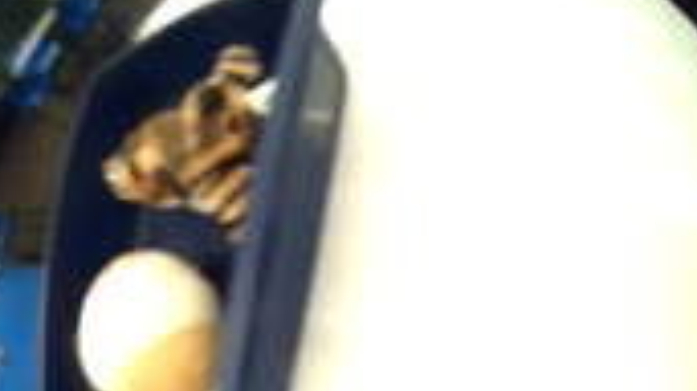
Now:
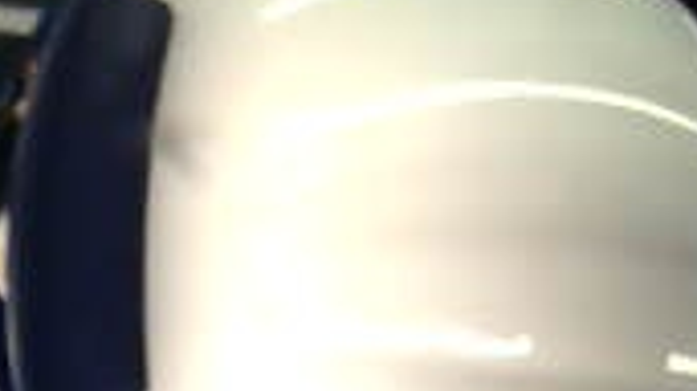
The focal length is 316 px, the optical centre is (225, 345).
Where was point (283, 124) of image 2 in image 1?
[458, 332]
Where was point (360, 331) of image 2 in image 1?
out of view
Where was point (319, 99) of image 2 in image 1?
[494, 327]
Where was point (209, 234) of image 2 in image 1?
out of view
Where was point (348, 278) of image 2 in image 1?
out of view
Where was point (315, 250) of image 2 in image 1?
out of view
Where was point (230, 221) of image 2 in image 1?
out of view
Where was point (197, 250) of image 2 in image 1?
out of view
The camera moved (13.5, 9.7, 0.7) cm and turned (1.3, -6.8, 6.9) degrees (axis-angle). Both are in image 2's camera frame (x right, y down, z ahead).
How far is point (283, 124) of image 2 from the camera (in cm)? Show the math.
In image 1: (458, 332)
Lens distortion: too large to triangulate
Estimated depth ≈ 14.8 cm
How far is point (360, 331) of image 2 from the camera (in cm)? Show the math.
In image 1: out of view, so can't triangulate
Estimated depth ≈ 14.0 cm
